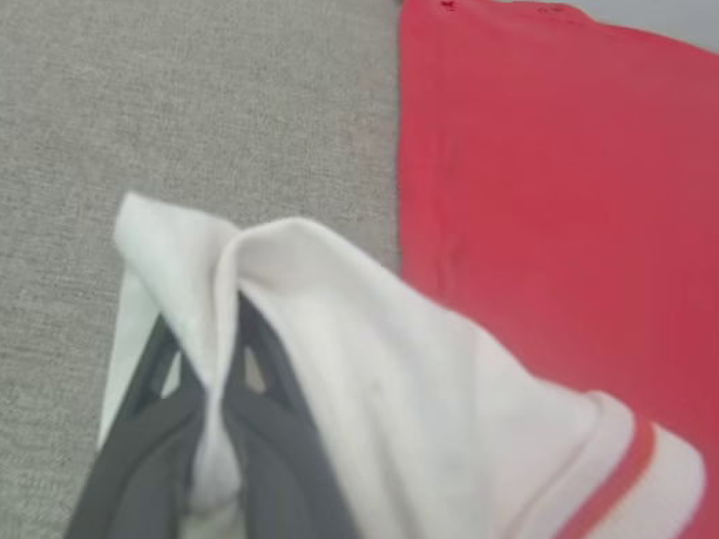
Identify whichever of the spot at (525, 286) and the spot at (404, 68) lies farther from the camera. the spot at (404, 68)
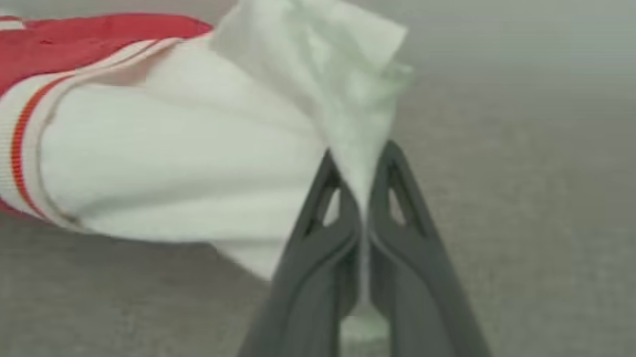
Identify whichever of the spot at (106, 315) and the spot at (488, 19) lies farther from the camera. the spot at (488, 19)
